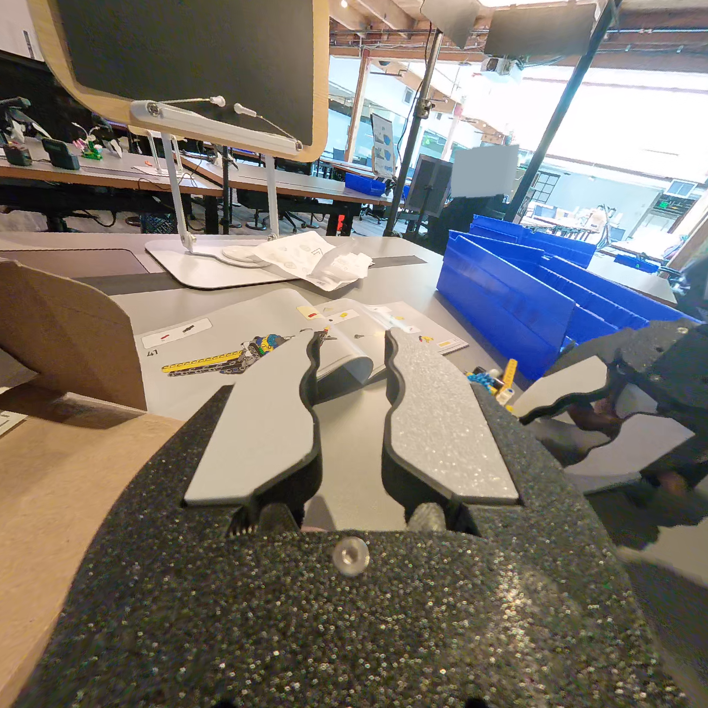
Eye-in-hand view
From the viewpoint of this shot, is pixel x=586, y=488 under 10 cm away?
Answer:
No
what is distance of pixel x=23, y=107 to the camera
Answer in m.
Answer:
1.284
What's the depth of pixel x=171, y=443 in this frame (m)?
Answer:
0.074
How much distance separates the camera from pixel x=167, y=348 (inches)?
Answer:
9.6
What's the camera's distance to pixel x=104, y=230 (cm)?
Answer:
246.0
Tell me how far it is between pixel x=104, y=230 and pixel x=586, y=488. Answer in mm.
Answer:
3358
